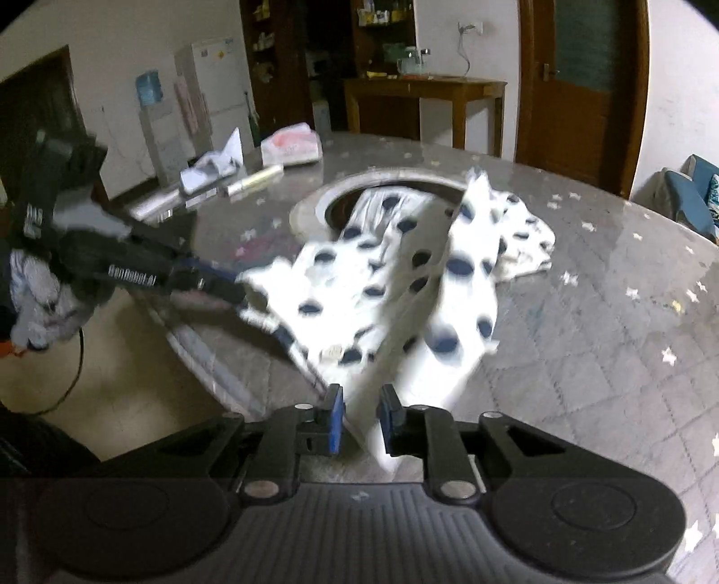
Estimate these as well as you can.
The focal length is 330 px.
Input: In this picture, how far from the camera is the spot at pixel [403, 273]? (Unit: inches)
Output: Somewhere near 12.0 inches.
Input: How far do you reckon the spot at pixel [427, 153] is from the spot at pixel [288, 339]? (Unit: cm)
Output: I'd say 56.2 centimeters.
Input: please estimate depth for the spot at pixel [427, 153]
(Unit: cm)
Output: About 64.5 centimeters from the camera.
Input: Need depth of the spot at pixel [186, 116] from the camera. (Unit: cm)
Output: About 246.5 centimeters.
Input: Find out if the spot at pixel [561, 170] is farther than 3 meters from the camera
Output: nope
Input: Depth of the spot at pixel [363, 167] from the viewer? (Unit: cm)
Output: Around 59.7 centimeters.
